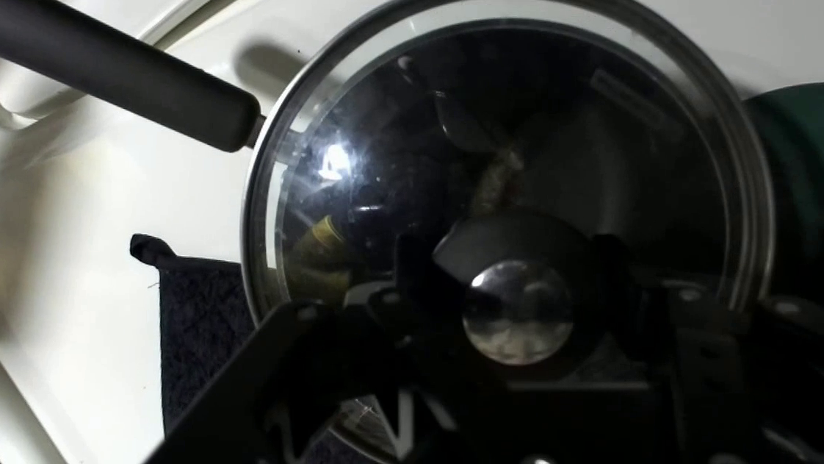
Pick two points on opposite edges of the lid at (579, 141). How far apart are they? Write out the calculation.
Actual span ≈ 17.5 cm
Edge pixels: (257, 148), (755, 138)
Span in pixels = √((755 − 257)² + (148 − 138)²) = 498 px
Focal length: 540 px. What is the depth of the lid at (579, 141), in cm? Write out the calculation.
Depth = focal length × actual span ÷ span in pixels = 540 × 17.5 ÷ 498 = 19.0 cm
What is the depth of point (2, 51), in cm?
20.6
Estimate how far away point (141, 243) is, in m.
0.355
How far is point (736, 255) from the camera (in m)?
0.195
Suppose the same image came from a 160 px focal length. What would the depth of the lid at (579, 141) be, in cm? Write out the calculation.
Depth = focal length × actual span ÷ span in pixels = 160 × 17.5 ÷ 498 = 5.6 cm
